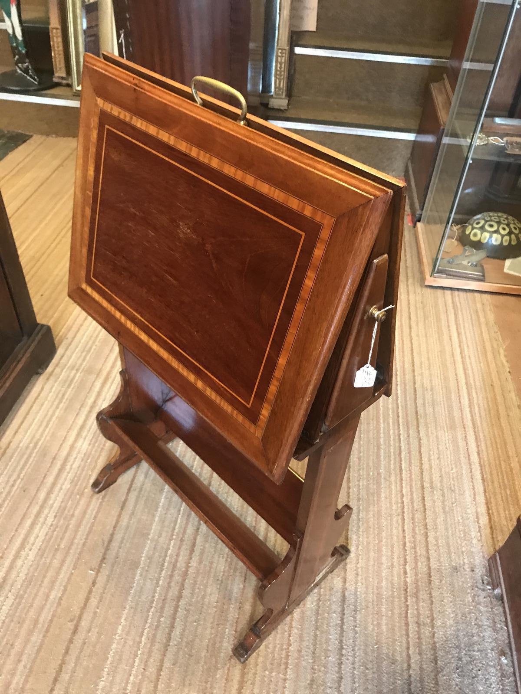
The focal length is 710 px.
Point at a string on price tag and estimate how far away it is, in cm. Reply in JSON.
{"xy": [367, 369], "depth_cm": 94.8}
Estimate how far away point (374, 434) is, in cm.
173.7
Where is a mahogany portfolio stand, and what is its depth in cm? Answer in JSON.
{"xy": [236, 309], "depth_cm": 96.3}
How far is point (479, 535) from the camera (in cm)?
151.8
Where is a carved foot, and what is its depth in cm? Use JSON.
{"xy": [281, 614], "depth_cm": 131.8}
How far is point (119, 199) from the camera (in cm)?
109.5
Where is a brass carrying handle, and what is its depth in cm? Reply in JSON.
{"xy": [222, 89], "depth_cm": 93.5}
